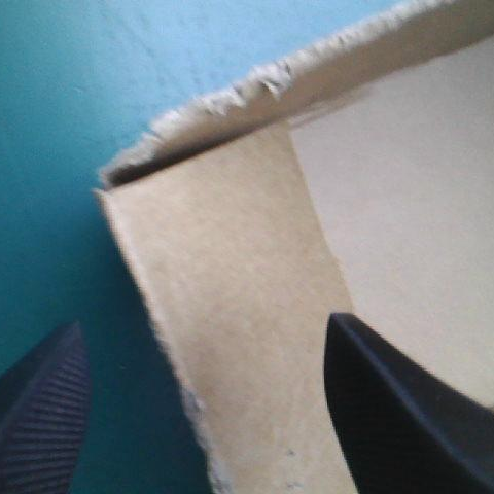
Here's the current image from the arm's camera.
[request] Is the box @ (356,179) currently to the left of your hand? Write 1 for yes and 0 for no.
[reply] 0
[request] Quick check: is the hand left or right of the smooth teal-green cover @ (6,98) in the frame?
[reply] right
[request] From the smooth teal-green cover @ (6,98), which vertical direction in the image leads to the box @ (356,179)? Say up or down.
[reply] down
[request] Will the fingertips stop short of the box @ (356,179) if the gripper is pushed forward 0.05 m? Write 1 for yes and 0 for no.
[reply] 1
